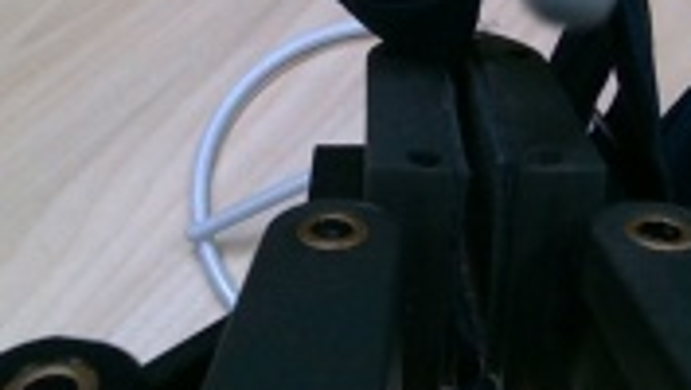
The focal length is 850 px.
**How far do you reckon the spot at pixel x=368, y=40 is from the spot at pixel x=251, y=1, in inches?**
1.9 inches

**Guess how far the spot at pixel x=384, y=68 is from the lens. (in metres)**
0.110 metres

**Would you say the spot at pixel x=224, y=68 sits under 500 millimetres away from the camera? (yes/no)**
yes

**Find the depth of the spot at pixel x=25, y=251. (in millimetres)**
271 millimetres

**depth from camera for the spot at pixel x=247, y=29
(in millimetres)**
313 millimetres

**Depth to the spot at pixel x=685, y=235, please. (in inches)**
3.0 inches

